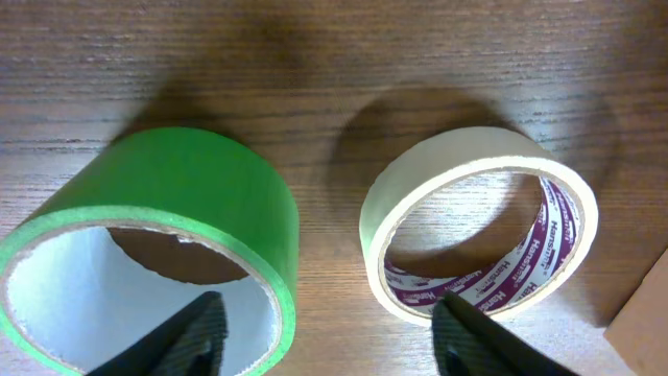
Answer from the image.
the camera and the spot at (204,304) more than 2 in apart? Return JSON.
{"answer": true}

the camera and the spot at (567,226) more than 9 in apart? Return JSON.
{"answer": false}

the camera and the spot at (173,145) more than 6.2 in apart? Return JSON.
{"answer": false}

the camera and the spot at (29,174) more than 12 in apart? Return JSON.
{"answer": false}

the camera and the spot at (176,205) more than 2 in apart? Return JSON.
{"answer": true}

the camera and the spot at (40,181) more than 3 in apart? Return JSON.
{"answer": true}

